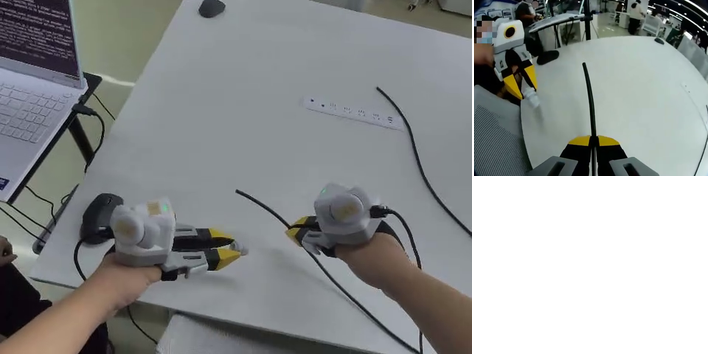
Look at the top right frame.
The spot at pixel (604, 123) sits 18.5 centimetres from the camera.
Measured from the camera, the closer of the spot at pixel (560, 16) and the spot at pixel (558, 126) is the spot at pixel (558, 126).
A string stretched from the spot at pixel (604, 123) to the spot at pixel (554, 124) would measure 11.2 centimetres.
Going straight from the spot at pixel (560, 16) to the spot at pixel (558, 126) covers 56.0 centimetres.
